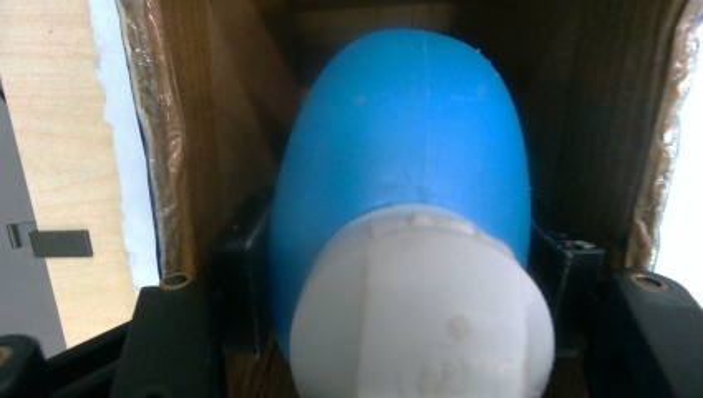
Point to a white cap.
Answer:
[423, 312]

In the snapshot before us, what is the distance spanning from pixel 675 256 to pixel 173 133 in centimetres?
30.7

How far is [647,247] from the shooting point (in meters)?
0.077

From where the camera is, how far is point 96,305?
0.280 m

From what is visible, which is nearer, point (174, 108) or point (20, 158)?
point (174, 108)

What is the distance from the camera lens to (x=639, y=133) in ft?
0.237

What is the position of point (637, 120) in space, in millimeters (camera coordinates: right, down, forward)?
(58, -16, 72)

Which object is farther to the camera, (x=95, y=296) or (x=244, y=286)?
(x=95, y=296)

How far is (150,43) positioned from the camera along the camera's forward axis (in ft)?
0.210

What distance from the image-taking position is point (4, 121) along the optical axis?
0.828 ft

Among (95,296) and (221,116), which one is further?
(95,296)

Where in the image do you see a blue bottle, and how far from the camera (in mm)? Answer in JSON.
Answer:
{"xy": [402, 156], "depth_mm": 71}

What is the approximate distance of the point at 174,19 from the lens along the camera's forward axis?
71 mm

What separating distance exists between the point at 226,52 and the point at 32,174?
0.253 meters

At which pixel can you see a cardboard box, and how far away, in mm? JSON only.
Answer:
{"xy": [208, 125], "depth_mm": 87}

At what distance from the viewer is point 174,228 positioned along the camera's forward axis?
64mm

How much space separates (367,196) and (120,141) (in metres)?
0.234

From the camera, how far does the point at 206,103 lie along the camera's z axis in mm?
87

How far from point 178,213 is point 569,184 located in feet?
0.286

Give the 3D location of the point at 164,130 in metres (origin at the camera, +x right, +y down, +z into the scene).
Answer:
(-0.036, -0.013, 0.068)
